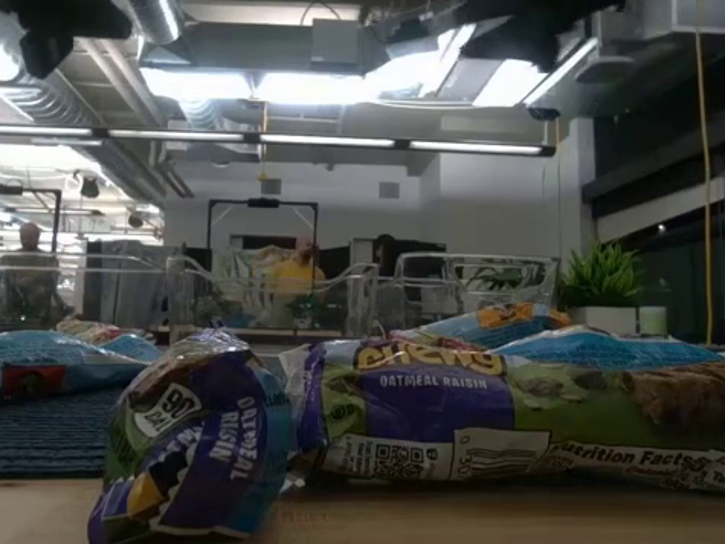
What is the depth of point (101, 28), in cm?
41.2
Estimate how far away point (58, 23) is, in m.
0.41
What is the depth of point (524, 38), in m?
0.50
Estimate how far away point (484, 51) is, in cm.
50.8
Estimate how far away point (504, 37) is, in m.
0.51
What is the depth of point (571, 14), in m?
0.45
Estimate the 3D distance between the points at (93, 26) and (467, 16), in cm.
32.7
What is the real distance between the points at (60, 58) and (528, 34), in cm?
46.4
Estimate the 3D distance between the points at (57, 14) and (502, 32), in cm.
41.8
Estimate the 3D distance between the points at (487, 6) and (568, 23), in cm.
8.4
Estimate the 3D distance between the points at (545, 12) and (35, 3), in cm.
46.1
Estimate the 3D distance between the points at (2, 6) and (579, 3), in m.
0.49
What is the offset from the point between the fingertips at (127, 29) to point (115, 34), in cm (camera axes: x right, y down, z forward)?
-1.0, 0.4, -0.1
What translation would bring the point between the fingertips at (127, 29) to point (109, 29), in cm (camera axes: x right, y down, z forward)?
-1.4, 0.2, -0.4
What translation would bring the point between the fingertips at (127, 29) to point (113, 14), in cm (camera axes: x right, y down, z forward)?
-0.8, -0.7, -1.0
